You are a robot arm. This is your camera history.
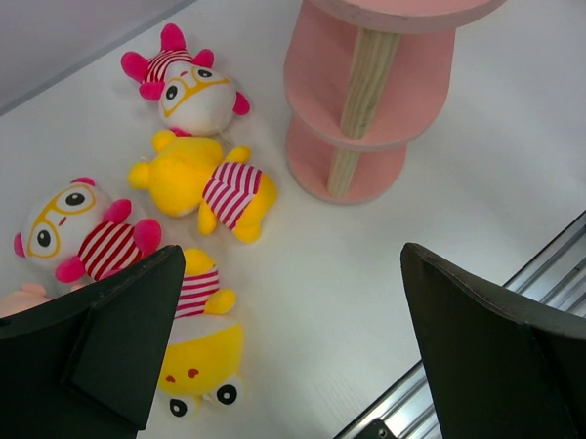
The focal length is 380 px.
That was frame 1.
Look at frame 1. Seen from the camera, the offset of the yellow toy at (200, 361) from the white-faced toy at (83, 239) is 6.5 inches right, 5.1 inches down and 2.4 inches back.
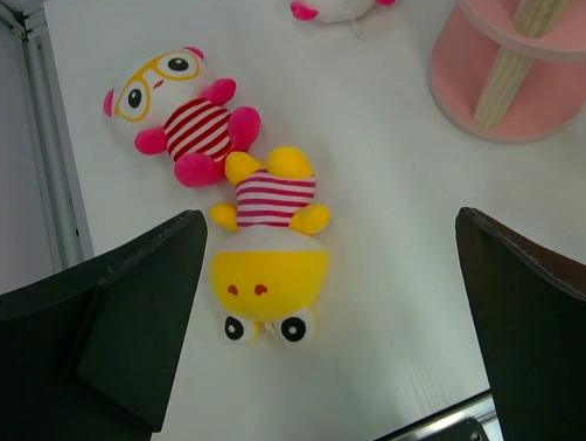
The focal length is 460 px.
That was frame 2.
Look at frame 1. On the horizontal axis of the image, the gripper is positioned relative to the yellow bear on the right.
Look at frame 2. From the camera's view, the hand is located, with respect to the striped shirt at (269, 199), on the right.
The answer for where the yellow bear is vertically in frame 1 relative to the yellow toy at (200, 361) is up.
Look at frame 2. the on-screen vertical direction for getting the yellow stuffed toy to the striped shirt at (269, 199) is up
